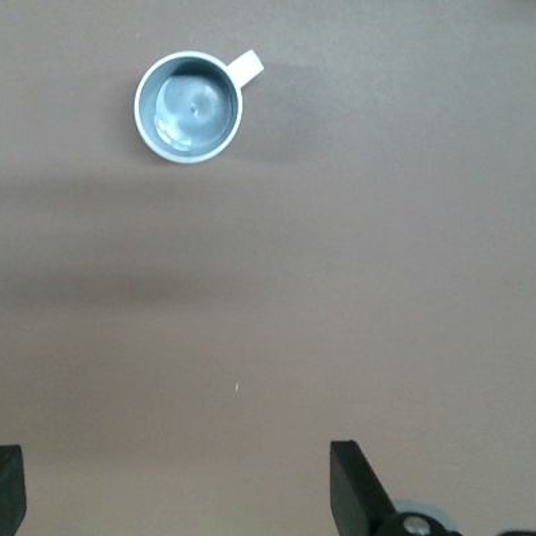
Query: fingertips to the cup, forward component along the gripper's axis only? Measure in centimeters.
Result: 35 cm
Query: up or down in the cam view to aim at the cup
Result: up
